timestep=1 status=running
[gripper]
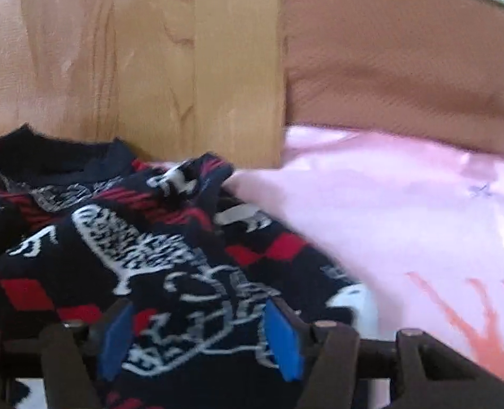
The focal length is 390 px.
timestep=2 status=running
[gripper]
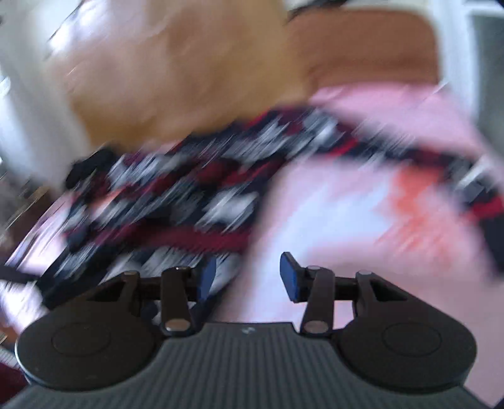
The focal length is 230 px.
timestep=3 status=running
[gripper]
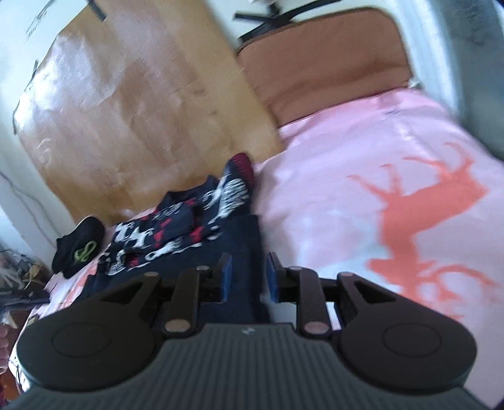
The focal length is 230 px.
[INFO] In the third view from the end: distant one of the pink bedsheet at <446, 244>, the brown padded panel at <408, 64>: The brown padded panel.
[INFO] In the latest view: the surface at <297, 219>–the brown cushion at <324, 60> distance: 31.8 centimetres.
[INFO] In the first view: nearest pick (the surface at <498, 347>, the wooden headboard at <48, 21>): The surface at <498, 347>.
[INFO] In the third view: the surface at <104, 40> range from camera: 36.5 centimetres.
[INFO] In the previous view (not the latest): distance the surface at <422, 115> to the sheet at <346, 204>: 24.4 centimetres.
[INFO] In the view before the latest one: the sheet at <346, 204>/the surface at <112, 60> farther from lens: The surface at <112, 60>.
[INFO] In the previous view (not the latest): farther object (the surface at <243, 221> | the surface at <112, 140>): The surface at <112, 140>.
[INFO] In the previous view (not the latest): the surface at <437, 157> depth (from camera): 19.6 centimetres.
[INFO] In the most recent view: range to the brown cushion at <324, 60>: 36.7 centimetres.
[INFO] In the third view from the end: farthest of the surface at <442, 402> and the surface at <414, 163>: The surface at <414, 163>.
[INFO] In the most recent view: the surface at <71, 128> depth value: 49.8 centimetres.
